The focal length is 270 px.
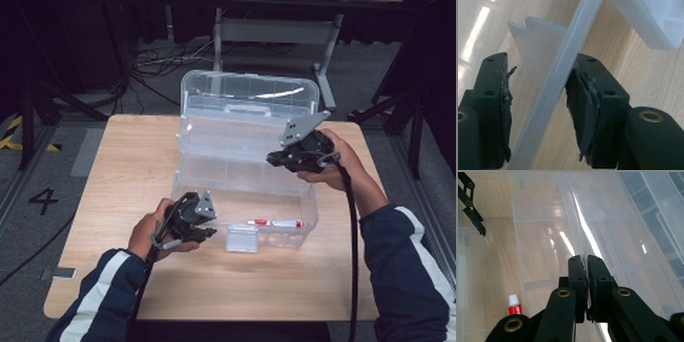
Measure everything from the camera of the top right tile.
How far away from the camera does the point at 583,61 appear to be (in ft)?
0.344

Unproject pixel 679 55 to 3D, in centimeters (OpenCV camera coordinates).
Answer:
(6.5, -1.8, 17.8)

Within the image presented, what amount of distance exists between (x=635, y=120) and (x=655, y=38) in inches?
1.92

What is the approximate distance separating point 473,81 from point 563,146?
0.234ft

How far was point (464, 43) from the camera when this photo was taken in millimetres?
172

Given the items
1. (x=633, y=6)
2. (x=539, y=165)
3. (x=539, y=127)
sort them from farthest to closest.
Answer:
(x=539, y=165), (x=633, y=6), (x=539, y=127)

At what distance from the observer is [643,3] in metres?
0.097

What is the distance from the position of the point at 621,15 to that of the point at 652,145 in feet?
0.423

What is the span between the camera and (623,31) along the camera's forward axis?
0.180m

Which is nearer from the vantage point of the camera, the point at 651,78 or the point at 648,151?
the point at 648,151

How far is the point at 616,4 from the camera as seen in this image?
0.099 metres

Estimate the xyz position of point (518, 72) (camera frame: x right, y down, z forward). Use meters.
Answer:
(-0.035, -0.008, 0.171)

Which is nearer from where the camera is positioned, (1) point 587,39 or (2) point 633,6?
(2) point 633,6

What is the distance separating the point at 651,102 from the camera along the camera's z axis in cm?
17.1

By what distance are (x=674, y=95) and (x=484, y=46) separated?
12.4 cm

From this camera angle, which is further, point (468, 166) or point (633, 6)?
point (633, 6)

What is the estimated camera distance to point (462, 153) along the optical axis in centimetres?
5.9

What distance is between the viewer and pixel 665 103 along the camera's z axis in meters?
0.171

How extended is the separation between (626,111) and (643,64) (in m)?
0.097

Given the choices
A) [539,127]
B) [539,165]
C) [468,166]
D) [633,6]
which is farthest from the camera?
[539,165]

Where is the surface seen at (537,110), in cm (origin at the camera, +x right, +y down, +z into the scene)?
(-1.0, 0.7, 7.5)

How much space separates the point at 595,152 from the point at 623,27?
0.113 m

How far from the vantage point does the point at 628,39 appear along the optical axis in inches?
7.04
